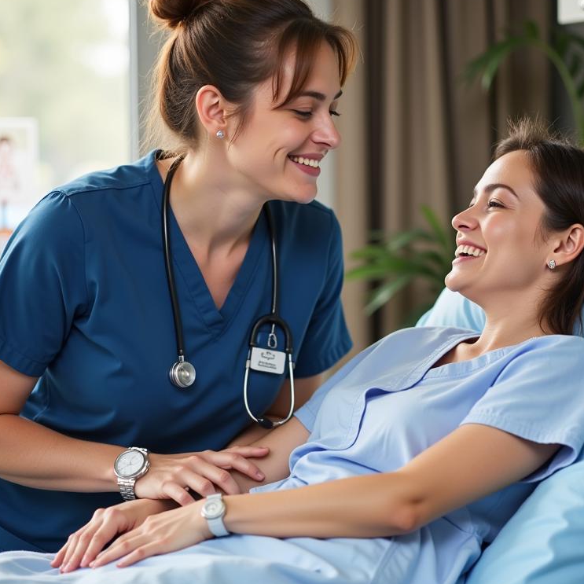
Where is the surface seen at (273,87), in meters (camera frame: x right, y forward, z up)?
(-0.03, 1.72, 0.32)

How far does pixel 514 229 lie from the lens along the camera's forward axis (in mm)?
1631

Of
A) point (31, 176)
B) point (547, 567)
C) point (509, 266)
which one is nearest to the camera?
point (547, 567)

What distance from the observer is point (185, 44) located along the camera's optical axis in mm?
1802

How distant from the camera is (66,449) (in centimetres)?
167

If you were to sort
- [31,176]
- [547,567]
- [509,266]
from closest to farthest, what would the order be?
[547,567] < [509,266] < [31,176]

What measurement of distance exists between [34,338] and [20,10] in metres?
1.76

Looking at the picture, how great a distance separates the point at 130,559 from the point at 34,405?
497 mm

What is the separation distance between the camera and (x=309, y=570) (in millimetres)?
1288

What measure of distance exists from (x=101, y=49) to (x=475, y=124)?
1160mm

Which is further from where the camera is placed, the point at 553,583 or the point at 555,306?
the point at 555,306

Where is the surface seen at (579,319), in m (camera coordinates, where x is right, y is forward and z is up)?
(0.44, 1.62, -0.04)

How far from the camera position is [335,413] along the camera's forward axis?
1652 millimetres

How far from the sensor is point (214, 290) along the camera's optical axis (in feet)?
6.00

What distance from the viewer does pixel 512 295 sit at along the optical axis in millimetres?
1645

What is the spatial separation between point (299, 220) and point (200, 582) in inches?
34.0

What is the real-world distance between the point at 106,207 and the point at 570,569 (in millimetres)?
912

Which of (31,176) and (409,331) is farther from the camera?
(31,176)

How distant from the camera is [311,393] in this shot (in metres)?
2.04

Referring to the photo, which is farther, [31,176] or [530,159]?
[31,176]

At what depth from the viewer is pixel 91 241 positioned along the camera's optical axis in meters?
1.70

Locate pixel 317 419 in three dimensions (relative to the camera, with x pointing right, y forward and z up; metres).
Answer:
(0.04, 1.70, -0.20)

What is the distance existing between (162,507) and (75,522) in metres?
0.24
